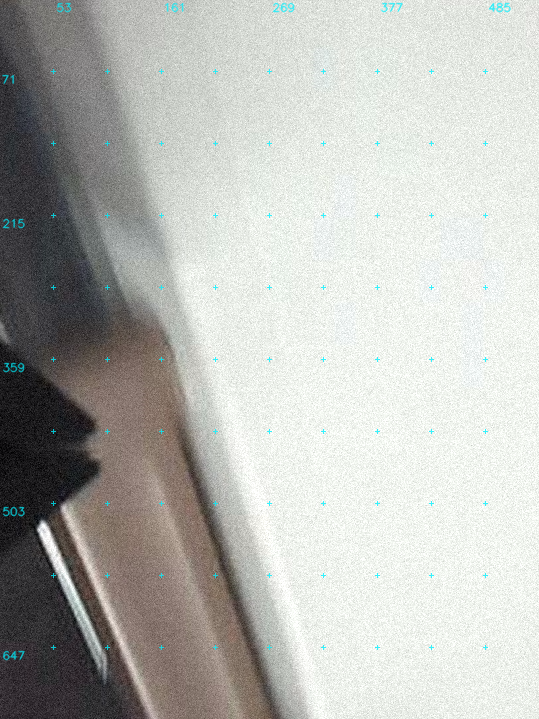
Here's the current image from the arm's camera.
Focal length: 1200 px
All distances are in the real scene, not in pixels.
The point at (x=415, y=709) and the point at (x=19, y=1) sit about 14.9cm from each other.
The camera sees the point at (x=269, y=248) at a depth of 18.2cm.
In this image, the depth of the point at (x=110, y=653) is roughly 22.2cm.
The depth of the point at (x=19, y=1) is 18.3cm.
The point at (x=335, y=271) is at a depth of 19.0cm.
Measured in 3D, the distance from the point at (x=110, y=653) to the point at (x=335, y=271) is 8.5cm.
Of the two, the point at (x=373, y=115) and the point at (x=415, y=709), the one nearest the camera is the point at (x=373, y=115).
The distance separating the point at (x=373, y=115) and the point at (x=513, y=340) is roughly 5.5cm.
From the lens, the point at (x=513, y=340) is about 21.7cm away.
